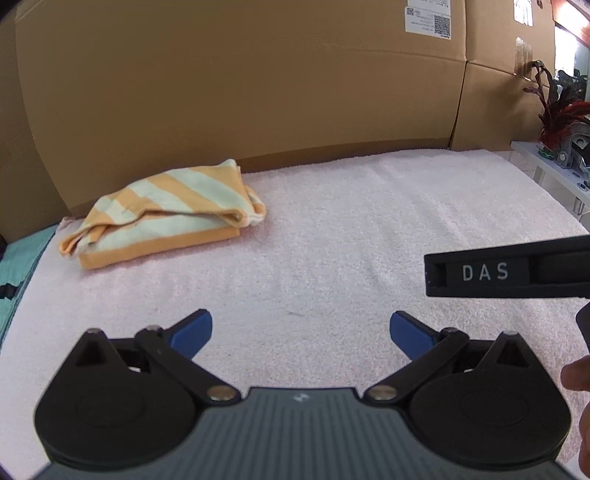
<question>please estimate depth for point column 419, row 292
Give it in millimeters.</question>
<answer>It's roughly 205 mm from the lens.</answer>
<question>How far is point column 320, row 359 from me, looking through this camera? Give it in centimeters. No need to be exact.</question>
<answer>18 cm from the camera.</answer>
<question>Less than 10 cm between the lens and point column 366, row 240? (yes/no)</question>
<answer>No.</answer>
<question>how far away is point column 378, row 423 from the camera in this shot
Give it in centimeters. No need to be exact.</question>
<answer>It's roughly 5 cm from the lens.</answer>
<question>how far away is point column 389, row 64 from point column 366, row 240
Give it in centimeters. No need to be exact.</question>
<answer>Straight line: 25 cm.</answer>
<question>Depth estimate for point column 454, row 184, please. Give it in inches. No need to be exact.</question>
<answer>About 13 in from the camera.</answer>
